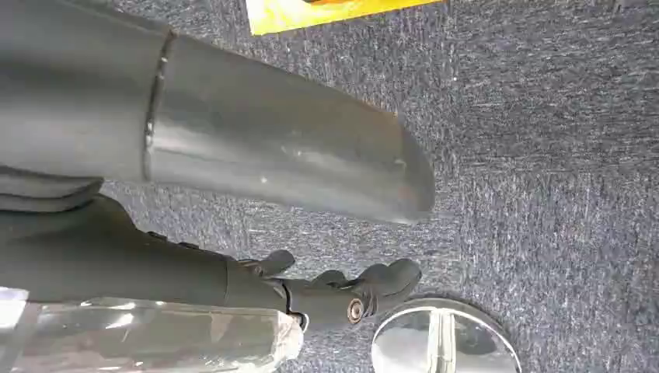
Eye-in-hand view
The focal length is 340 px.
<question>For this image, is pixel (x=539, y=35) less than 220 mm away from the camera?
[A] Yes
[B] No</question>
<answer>B</answer>
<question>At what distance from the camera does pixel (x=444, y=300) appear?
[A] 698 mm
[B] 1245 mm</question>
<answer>A</answer>
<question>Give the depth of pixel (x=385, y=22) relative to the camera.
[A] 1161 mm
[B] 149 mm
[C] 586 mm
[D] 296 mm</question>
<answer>C</answer>
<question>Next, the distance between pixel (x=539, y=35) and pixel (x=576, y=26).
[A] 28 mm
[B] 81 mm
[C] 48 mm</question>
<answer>C</answer>
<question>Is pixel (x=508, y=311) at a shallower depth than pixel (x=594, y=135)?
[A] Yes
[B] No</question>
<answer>B</answer>
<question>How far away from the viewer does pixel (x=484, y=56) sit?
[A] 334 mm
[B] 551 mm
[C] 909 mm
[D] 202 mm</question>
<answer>B</answer>
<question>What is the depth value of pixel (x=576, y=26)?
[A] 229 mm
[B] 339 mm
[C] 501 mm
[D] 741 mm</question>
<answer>C</answer>
